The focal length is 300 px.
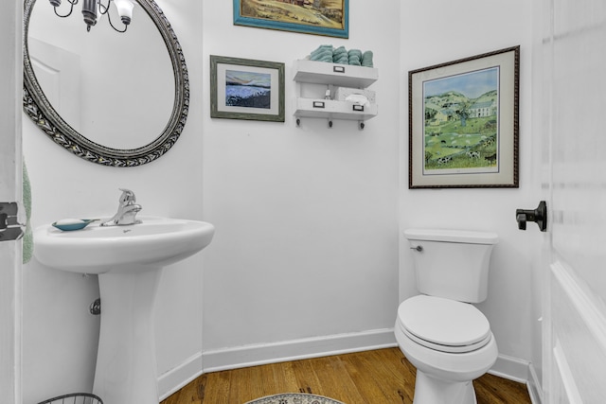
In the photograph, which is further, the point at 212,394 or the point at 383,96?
the point at 383,96

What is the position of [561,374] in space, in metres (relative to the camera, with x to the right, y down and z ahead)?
(0.40, 0.27, 0.47)

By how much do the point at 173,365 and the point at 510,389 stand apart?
1.72m

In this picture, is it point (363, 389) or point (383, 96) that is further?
point (383, 96)

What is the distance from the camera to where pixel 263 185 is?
1.78 m

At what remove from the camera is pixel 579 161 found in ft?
1.19

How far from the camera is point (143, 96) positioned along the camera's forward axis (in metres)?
1.43

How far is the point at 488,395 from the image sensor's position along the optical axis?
1.49m

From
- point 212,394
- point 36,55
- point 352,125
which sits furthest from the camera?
point 352,125

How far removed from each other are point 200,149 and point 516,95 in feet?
5.61

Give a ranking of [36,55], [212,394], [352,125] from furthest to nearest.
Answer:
1. [352,125]
2. [212,394]
3. [36,55]

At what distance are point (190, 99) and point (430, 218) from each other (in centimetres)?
155

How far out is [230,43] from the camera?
67.7 inches

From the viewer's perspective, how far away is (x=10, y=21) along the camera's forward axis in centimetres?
32

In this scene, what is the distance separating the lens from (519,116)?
5.24ft

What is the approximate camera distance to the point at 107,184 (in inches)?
51.3

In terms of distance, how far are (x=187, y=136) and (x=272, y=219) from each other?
2.15ft

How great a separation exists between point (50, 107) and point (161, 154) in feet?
1.47

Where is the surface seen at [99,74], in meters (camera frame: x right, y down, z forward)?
(-0.87, -0.55, 1.29)

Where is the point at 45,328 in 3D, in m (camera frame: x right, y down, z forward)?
(-0.92, 0.46, 1.09)

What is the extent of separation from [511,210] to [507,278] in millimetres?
375

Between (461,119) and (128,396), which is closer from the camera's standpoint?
(128,396)

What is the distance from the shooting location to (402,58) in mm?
1947
